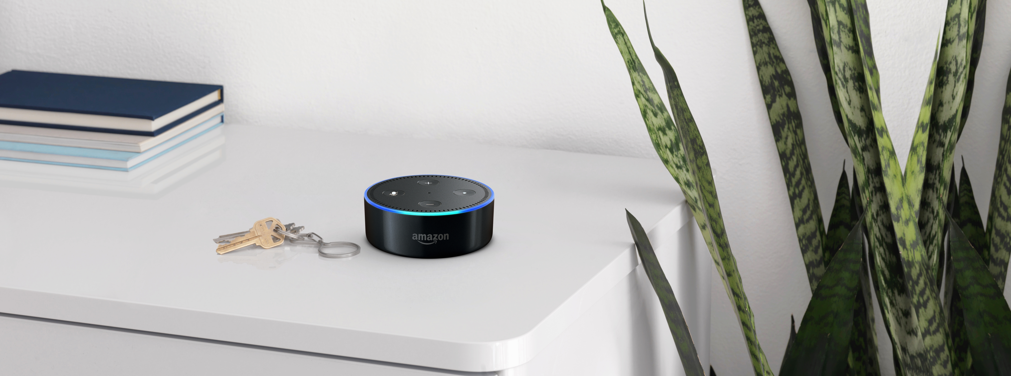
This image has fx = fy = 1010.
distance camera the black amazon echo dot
638 millimeters
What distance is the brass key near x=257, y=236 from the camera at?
672 millimeters
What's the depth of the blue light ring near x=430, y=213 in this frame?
638 millimeters
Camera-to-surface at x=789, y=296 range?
937 millimeters
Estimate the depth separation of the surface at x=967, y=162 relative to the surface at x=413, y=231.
201 millimeters
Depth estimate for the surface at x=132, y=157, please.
851 millimeters
